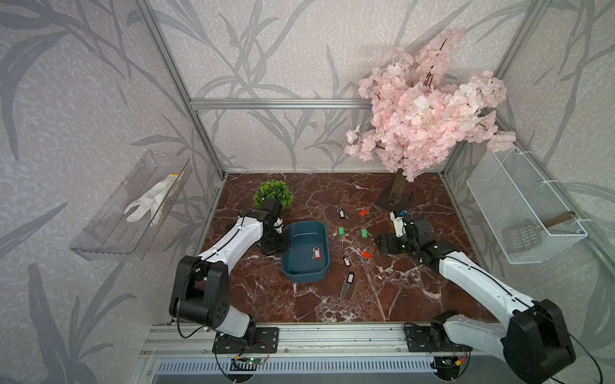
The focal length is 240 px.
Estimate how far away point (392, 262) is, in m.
0.92
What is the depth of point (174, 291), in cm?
44.7
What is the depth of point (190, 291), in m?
0.45
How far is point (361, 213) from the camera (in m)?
1.07
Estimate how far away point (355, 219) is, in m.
1.05
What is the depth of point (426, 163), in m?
0.77
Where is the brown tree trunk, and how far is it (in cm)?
(395, 197), 105.4 cm
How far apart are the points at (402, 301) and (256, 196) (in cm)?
68.7
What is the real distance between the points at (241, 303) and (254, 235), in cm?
38.1
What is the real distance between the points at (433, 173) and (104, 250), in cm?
135.0
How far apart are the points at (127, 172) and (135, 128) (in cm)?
13.7
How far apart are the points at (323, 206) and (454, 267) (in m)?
0.64
